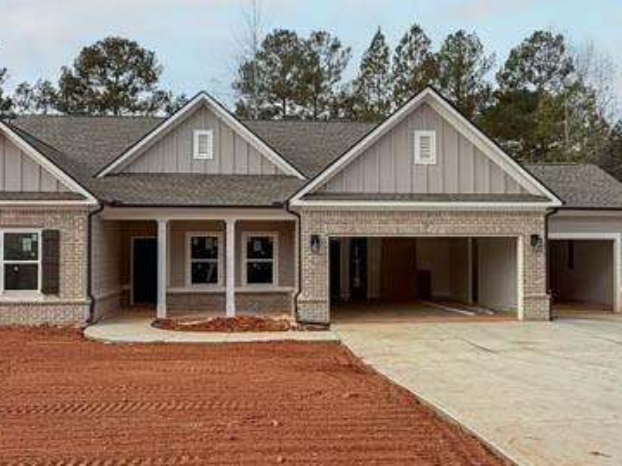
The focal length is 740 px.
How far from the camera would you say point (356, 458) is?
6172mm

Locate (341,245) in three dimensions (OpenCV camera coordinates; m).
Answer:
(0.86, 0.37, 21.82)

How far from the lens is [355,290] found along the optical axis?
22160 millimetres

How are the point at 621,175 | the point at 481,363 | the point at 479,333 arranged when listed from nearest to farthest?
the point at 481,363
the point at 479,333
the point at 621,175

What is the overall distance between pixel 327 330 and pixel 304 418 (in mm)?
7713

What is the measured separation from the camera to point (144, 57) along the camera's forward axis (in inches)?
1500

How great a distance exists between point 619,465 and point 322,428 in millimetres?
2529

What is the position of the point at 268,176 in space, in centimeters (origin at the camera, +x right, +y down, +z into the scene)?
(-107, -141, 1859)

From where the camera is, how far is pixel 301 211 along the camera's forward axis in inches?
627

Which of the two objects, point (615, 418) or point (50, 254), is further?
point (50, 254)

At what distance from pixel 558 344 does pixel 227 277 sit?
7.37 m

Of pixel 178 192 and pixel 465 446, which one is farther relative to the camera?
pixel 178 192

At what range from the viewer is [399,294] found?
893 inches

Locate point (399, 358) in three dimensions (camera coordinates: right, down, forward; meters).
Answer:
(1.36, 1.93, 11.73)

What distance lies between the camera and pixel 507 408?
26.7 feet

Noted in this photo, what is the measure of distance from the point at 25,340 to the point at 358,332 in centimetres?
639

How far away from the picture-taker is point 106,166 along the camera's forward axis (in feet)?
60.0

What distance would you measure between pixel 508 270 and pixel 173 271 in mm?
8067

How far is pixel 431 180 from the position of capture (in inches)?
664

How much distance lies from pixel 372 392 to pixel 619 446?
302 centimetres

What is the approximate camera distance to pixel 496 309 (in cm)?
1879

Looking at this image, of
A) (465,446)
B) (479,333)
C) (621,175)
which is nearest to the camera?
(465,446)

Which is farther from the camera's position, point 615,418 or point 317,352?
point 317,352
